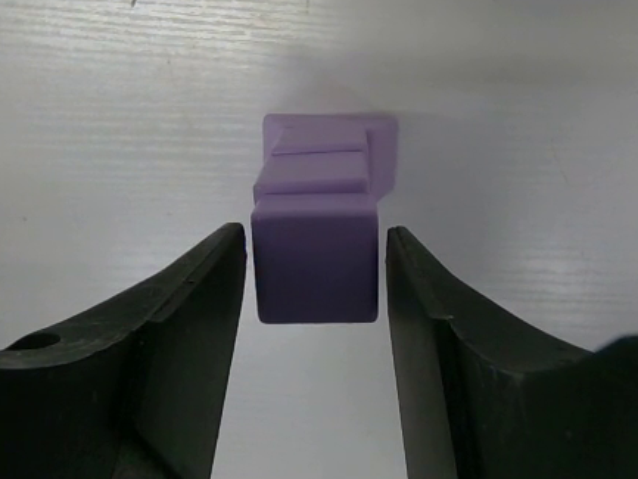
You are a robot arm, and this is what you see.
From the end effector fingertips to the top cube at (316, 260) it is 0.5 in.
